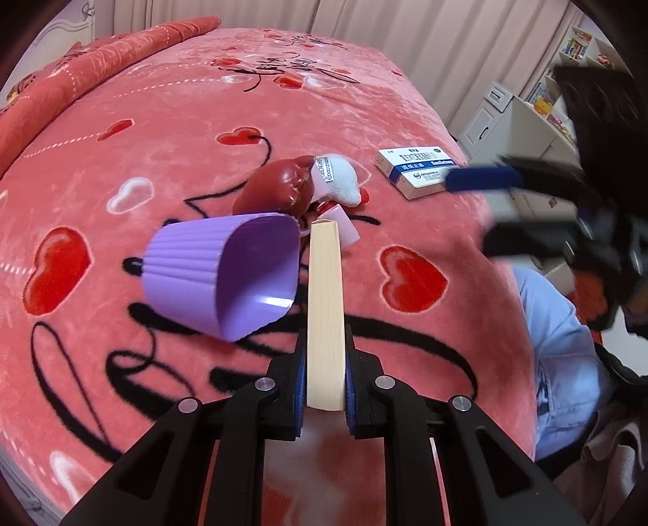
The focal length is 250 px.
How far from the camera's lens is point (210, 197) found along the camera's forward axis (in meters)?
0.177

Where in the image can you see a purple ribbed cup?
[220,273]

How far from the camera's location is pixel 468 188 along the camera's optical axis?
0.135 metres

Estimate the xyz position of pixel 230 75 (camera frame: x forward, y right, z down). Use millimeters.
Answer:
(330, -171, -384)

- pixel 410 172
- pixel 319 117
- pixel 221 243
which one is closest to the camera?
pixel 221 243

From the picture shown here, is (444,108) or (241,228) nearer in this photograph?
(241,228)

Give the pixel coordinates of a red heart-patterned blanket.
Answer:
[121, 161]

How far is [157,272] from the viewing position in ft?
0.324

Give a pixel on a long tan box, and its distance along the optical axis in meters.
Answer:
[325,299], 0.104 meters

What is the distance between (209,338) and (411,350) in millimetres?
126

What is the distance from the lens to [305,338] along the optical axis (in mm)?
103

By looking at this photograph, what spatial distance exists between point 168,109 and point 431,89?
6.110ft

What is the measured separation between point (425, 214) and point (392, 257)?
0.231 feet

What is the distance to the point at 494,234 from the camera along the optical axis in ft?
0.247

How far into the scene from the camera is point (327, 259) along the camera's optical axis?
0.115 meters

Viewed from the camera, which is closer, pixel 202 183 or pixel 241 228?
pixel 241 228

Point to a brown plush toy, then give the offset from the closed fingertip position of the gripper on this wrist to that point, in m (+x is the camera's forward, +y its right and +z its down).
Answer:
[283, 187], offset (-0.011, -0.019, -0.081)

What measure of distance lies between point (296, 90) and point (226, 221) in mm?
354

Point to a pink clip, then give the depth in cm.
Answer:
(344, 225), 16.8 cm

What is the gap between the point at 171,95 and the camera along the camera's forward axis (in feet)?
0.873

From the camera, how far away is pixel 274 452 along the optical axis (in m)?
0.107

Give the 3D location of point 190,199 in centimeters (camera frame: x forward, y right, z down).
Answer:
(17.2, -10.5, -6.4)
